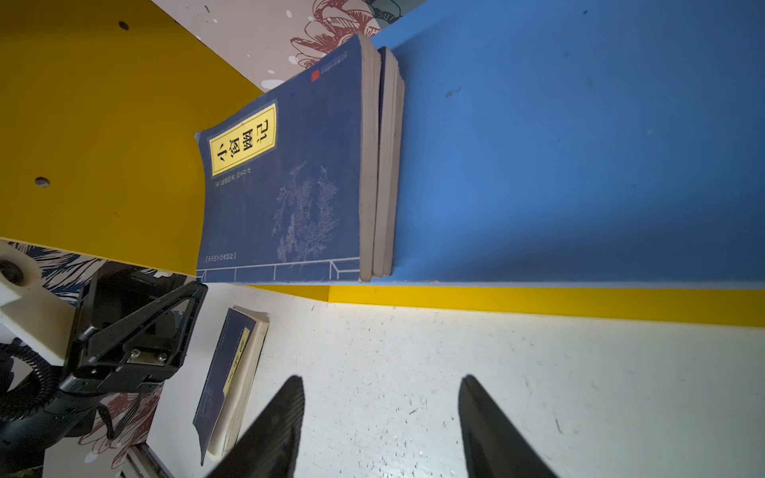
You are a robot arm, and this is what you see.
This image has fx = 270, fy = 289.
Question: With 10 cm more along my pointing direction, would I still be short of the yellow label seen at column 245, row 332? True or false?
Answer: true

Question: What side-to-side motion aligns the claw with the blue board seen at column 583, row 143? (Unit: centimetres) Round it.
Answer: right 9

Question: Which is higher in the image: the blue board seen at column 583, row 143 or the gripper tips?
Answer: the blue board seen at column 583, row 143

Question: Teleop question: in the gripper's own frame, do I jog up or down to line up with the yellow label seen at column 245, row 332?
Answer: down

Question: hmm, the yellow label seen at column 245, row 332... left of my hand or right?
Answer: left

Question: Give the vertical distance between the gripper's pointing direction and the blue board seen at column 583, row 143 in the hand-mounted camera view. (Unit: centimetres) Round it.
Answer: up 7

